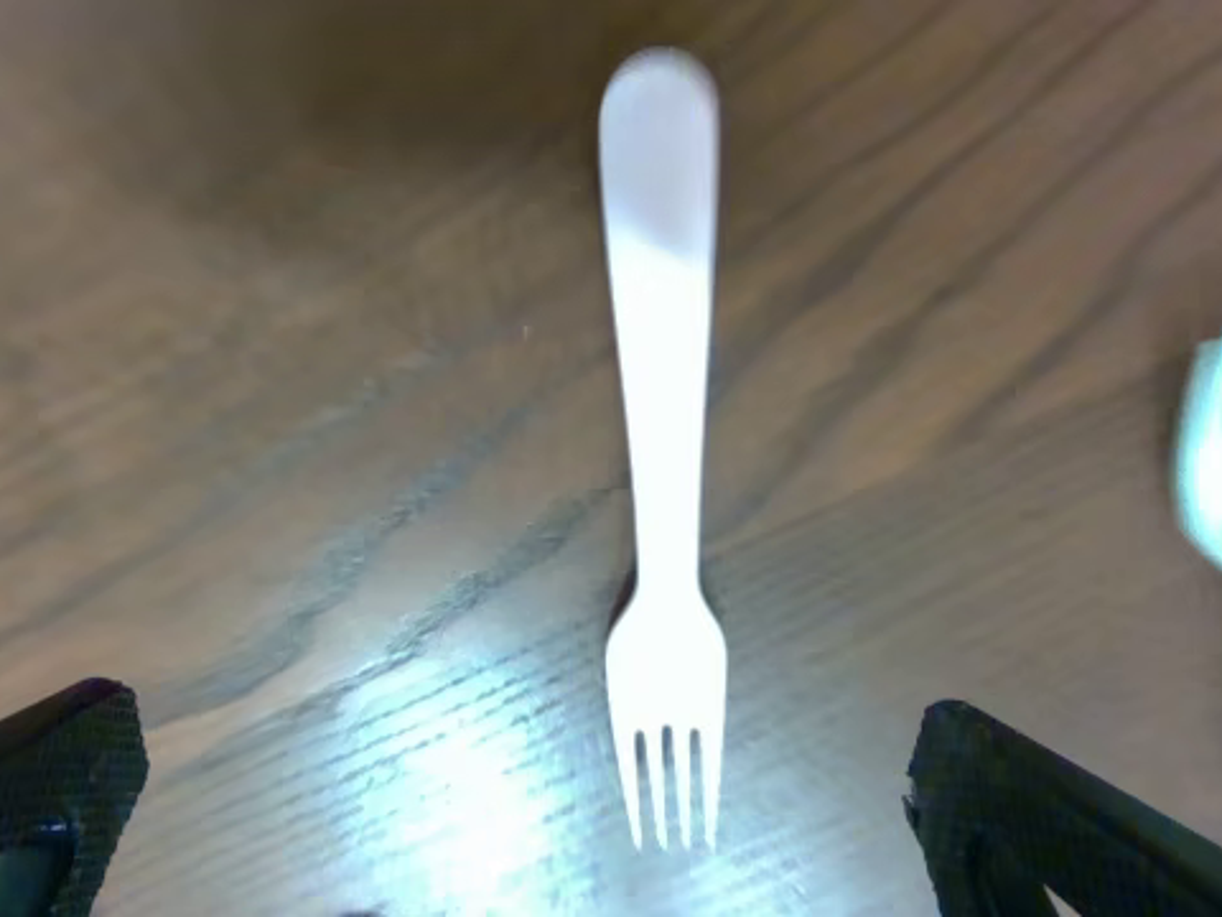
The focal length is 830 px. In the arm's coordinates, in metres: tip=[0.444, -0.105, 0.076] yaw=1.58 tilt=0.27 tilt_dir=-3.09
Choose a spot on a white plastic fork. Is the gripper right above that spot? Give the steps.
White plastic fork: at (660, 105)
Spot straight below the gripper: (526, 554)
Error right in the image ≈ 0.025 m
Error up in the image ≈ 0.091 m
Image right, in the arm's axes = (cos(yaw), sin(yaw)) = (cos(1.58), sin(1.58)) = (-0.009, 1.000)
Image up, in the arm's axes = (-sin(yaw), cos(yaw)) = (-1.000, -0.009)
Move = error right * image right + error up * image up = 0.025 * (-0.009, 1.000) + 0.091 * (-1.000, -0.009) = (-0.091, 0.024) m
Target = tip + move = (0.444, -0.105) + (-0.091, 0.024) = (0.353, -0.081) m
Distance to move = sqrt((-0.091)^2 + 0.024^2) = 0.094 m
Lined up (within 0.02 m)? 0.094 >= 0.02, so no
